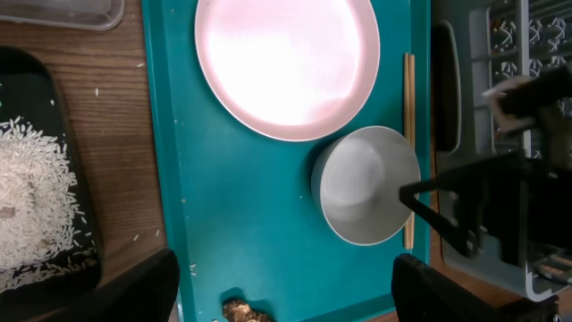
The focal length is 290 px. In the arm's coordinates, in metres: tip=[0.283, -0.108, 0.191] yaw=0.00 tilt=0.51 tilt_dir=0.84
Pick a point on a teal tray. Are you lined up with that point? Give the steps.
Teal tray: at (248, 231)
Going straight down, the gripper lands at: (213, 179)
Gap right in the picture: about 0.035 m
Gap up in the picture: about -0.055 m
Picture right, in the arm's axes = (cos(yaw), sin(yaw)) = (cos(0.00), sin(0.00)) = (1.000, 0.000)
Picture up, in the arm's axes = (-sin(yaw), cos(yaw)) = (0.000, 1.000)
Move = gap right * picture right + gap up * picture up = 0.035 * (1.000, 0.000) + (-0.055) * (0.000, 1.000) = (0.035, -0.055) m
Goal = tip + move = (0.283, -0.108) + (0.035, -0.055) = (0.318, -0.163) m
Distance to move = sqrt(0.035^2 + (-0.055)^2) = 0.065 m
Lined up (within 0.02 m)? 0.065 >= 0.02, so no
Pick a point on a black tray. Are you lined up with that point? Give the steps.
Black tray: at (29, 90)
Going straight down, the gripper lands at: (213, 179)
Gap right in the picture: about -0.140 m
Gap up in the picture: about 0.074 m
Picture right, in the arm's axes = (cos(yaw), sin(yaw)) = (cos(0.00), sin(0.00)) = (1.000, 0.000)
Picture up, in the arm's axes = (-sin(yaw), cos(yaw)) = (0.000, 1.000)
Move = gap right * picture right + gap up * picture up = -0.140 * (1.000, 0.000) + 0.074 * (0.000, 1.000) = (-0.140, 0.074) m
Goal = tip + move = (0.283, -0.108) + (-0.140, 0.074) = (0.143, -0.034) m
Distance to move = sqrt((-0.140)^2 + 0.074^2) = 0.158 m
Lined up (within 0.02 m)? 0.158 >= 0.02, so no
